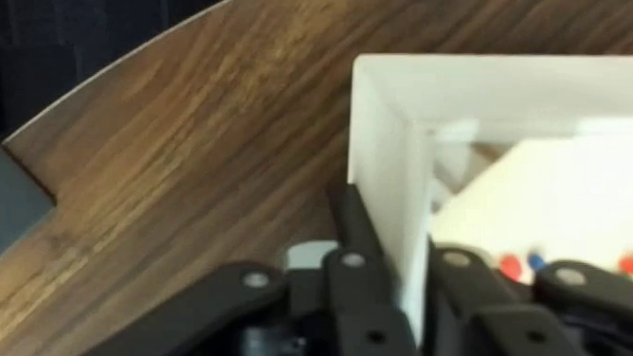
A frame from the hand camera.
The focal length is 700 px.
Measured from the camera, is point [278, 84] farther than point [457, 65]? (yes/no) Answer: yes
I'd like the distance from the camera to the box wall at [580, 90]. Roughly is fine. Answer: approximately 15cm
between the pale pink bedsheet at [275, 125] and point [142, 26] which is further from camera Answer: I don't see any pale pink bedsheet in this image.
